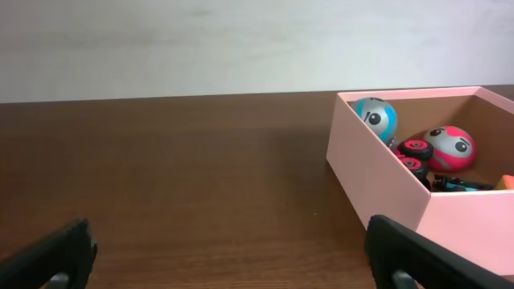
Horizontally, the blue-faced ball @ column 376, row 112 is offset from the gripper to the right.
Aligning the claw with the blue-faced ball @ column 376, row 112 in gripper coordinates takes 6.3 inches to the right and 2.0 inches down.
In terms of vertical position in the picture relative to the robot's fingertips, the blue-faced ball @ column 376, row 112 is further up.
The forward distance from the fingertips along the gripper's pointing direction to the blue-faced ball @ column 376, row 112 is 8.9 inches.
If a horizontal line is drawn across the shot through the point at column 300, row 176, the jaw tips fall below it.
